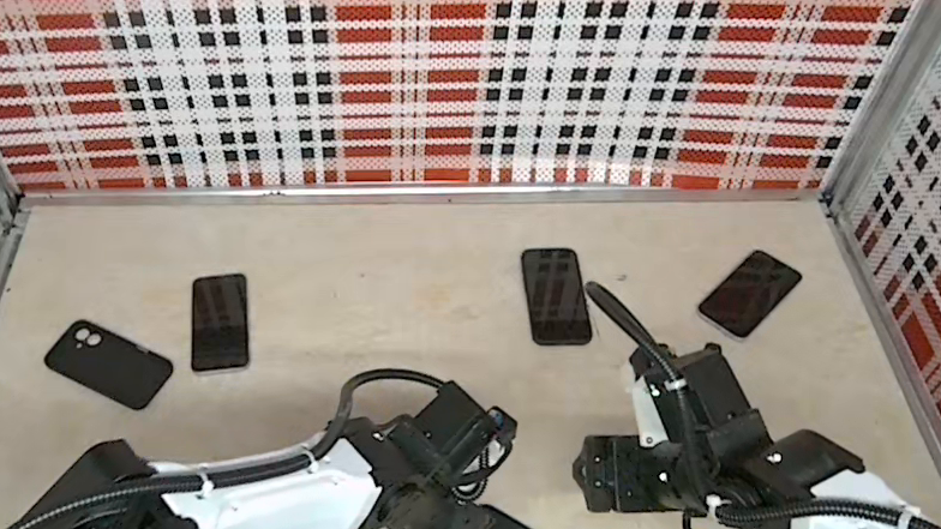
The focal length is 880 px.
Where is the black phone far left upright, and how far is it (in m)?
(221, 331), 1.078 m
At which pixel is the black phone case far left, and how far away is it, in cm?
(95, 355), 106.7 cm
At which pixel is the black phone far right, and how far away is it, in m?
(761, 284), 1.160 m
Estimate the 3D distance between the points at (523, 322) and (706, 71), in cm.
40.5
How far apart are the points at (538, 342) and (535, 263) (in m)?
0.11
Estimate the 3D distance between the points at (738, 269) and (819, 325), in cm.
11.8
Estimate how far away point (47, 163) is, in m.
1.23
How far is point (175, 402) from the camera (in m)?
1.04
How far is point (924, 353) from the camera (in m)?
1.09
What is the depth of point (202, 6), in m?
1.06
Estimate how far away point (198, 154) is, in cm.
124.6
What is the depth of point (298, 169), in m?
1.27
